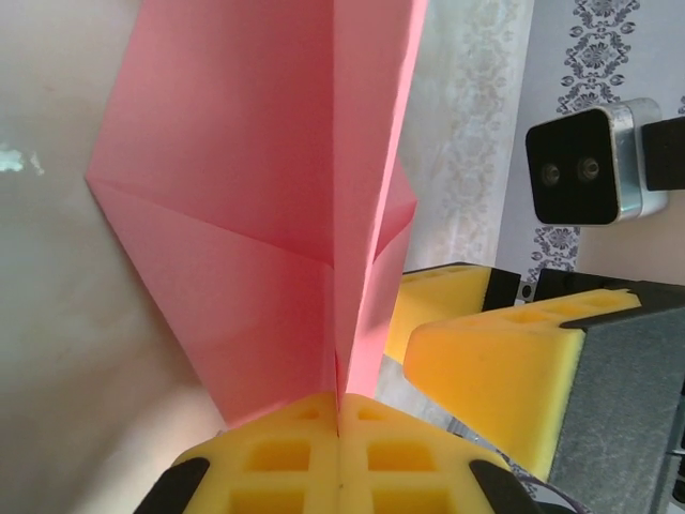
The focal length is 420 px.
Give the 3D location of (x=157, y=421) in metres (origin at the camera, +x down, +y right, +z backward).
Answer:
(0.036, -0.040, -0.093)

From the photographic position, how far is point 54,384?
0.234 feet

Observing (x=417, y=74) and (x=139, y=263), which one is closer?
(x=139, y=263)

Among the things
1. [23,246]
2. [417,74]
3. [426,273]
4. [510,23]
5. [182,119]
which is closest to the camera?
[23,246]

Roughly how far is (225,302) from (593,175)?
0.413 feet

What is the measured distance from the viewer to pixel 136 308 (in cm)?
8.3

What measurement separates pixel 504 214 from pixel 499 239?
0.037 meters

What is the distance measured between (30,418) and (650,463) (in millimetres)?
119

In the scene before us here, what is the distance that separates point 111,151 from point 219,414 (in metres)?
0.071

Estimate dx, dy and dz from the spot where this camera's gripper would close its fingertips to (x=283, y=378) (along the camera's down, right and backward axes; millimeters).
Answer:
(-5, -14, -10)

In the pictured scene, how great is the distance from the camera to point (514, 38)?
39.7 cm

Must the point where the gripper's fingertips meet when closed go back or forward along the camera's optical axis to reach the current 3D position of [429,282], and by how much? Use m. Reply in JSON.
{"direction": "forward", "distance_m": 0.063}

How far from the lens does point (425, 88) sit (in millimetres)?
205

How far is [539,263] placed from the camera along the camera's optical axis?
61.7 centimetres

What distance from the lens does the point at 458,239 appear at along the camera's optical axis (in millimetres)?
328

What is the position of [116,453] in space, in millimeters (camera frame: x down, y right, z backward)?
(39, -45, -85)

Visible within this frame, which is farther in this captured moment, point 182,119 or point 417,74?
point 417,74

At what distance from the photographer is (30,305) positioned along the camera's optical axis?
6.6 cm

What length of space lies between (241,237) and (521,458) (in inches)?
2.92

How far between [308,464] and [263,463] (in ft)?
0.039

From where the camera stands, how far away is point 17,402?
0.219 ft

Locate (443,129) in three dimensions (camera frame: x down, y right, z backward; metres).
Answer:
(-0.076, 0.062, -0.242)

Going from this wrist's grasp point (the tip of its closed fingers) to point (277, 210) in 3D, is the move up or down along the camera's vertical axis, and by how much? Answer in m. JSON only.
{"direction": "up", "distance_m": 0.046}

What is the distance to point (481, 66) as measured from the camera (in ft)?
0.981

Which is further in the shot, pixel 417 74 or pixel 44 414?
pixel 417 74

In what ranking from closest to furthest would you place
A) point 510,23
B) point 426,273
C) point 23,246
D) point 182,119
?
point 23,246
point 182,119
point 426,273
point 510,23

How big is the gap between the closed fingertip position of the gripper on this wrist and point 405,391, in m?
0.184
